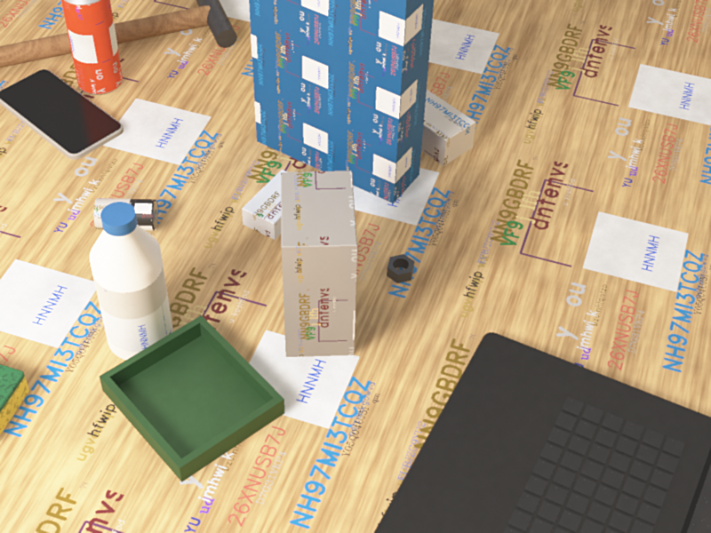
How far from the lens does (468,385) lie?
106.7 centimetres

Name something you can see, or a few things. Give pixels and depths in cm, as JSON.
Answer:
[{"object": "bottle", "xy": [130, 282], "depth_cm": 101.2}, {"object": "box", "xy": [318, 263], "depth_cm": 100.4}]

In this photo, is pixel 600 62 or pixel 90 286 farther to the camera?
pixel 600 62

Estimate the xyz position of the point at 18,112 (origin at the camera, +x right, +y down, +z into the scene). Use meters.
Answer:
(-0.389, -0.178, 1.323)

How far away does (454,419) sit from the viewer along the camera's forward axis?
104.1cm

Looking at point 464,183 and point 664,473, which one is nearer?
point 664,473

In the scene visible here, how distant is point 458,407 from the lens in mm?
1050

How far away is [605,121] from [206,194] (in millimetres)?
475

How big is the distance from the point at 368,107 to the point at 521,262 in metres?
0.23

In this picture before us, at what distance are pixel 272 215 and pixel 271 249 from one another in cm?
3.5

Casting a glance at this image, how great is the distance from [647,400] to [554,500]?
147 millimetres

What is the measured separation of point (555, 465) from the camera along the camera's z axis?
3.313 feet

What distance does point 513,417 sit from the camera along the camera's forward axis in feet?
3.42

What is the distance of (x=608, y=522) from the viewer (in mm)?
973

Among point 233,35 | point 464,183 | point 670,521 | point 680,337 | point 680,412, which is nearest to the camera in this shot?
point 670,521

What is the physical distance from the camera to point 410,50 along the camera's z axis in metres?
1.11

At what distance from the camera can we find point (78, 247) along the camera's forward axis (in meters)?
1.19

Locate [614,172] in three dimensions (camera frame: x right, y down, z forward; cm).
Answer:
(29.0, -10.5, 128.7)
